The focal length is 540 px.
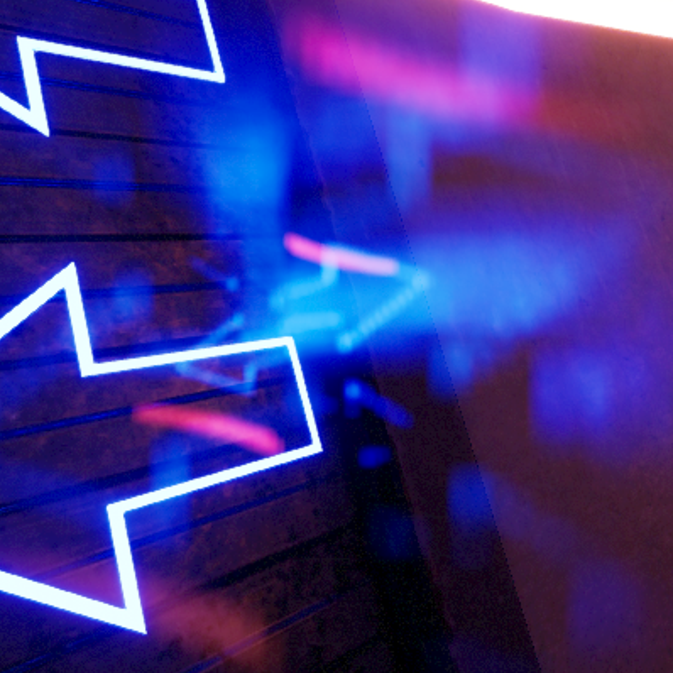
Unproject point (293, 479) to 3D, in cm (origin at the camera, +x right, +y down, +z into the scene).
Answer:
(-15, 47, 177)

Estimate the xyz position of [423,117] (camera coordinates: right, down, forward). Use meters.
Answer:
(0.56, -1.47, 3.69)

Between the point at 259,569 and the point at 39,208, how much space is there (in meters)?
1.25

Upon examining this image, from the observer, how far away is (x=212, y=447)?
1.63 metres

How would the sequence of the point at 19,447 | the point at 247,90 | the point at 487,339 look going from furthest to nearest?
1. the point at 487,339
2. the point at 247,90
3. the point at 19,447

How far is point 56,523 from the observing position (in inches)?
51.7

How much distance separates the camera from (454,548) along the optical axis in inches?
71.6

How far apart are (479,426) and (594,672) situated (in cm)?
148

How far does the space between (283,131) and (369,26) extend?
2103mm

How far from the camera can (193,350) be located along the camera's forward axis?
5.48 ft

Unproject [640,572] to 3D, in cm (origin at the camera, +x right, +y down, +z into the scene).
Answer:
(189, 149, 367)

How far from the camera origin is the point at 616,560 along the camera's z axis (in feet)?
11.7

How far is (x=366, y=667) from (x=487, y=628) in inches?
16.2

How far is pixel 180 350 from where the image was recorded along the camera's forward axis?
1.65 meters

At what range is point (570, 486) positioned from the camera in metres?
3.51

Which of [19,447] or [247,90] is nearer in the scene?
[19,447]

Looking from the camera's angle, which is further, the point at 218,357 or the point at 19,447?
the point at 218,357

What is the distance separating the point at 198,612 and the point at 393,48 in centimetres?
358

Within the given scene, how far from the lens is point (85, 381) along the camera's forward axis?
1447 millimetres

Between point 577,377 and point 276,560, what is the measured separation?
9.45 ft

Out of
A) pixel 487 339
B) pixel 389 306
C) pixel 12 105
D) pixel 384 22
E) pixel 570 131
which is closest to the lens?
pixel 12 105

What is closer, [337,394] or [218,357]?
[218,357]

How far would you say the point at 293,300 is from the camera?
198 cm
